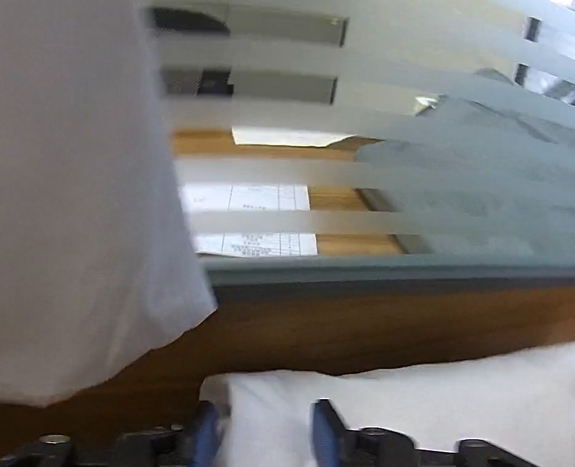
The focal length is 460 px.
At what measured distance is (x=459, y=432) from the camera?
0.170 m

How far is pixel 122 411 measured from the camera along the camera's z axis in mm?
209

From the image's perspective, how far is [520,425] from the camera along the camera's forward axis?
6.95 inches

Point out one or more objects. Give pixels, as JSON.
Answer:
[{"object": "striped frosted glass partition", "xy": [457, 74]}]

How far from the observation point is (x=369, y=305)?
0.699 feet

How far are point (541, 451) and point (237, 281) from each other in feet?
0.508

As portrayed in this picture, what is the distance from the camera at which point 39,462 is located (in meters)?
0.079

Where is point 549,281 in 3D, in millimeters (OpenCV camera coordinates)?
(149, 23, 233)

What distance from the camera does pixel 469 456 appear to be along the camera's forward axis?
0.088m

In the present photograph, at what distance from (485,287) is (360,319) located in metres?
0.069

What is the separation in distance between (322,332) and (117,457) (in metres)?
0.139

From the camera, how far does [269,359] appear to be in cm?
21.5

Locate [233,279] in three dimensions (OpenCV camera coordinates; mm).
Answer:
(-22, 18, 185)

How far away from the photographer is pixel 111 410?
208mm

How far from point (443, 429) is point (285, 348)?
0.083 meters
